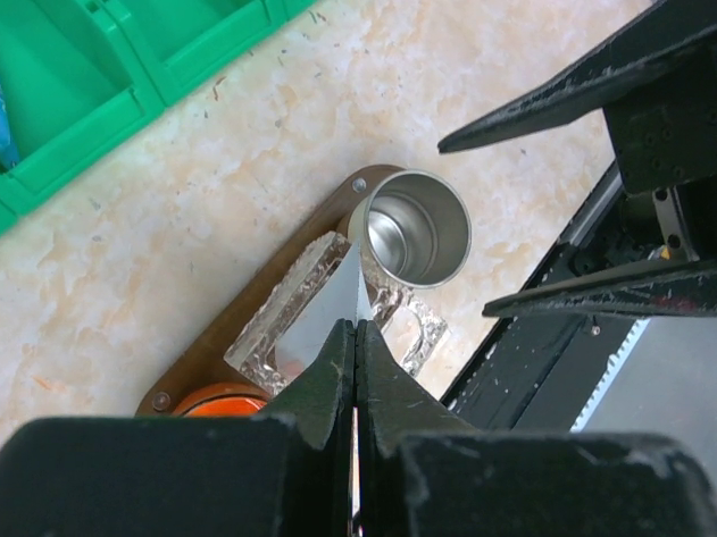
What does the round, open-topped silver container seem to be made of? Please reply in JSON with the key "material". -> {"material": "metal"}
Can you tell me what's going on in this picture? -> Black gripper fingers reach over a pale mottled tabletop towards a white sheet in a clear holder, which sits on a brown base with a silver cup and a round orange item, while a second black gripper is at the right and green bins are at the upper left.
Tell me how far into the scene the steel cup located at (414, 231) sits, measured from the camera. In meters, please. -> 0.386 m
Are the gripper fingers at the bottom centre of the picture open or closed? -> Closed, or nearly so
